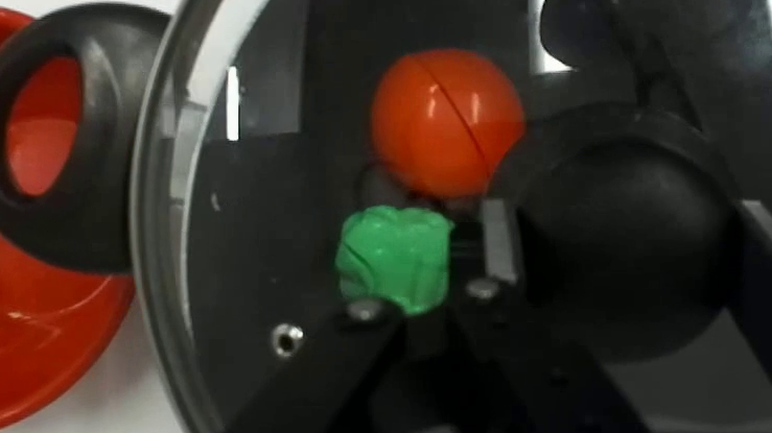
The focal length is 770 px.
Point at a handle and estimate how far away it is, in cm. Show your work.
Pixel: (65, 224)
Edges: (37, 258), (76, 6)
Size in the image = sqrt((76 - 37)^2 + (258 - 6)^2) = 255 px
True size: about 7.7 cm
Distance from the camera = focal length * true size / size in the image = 770 * 7.7 / 255 = 23.3 cm
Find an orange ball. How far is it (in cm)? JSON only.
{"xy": [446, 115], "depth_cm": 21.2}
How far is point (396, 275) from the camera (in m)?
0.213
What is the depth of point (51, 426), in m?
0.332
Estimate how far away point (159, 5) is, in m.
0.340
